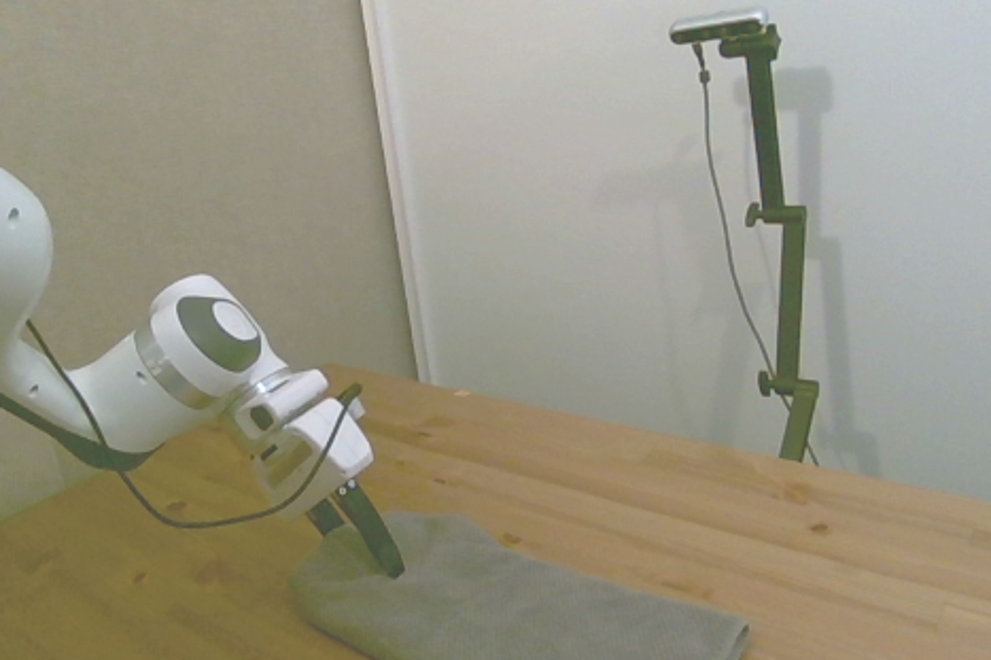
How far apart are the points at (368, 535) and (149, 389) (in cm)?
24.0
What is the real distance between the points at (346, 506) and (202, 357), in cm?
19.9
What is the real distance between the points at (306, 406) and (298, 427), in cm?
2.7
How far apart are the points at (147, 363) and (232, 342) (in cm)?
7.2
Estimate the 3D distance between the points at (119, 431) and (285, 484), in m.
0.19
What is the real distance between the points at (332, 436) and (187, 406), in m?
0.13
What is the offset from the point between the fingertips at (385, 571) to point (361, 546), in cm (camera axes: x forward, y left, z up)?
3.0, 2.6, 1.5
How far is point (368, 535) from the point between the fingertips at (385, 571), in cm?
5.8
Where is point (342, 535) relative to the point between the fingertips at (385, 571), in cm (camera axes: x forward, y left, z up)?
2.6, 4.5, 2.7
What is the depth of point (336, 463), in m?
0.74
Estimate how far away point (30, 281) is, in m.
0.57
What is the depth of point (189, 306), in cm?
73.0
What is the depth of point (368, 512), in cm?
78.8
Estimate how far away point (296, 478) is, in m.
0.82
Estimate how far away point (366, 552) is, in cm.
84.6
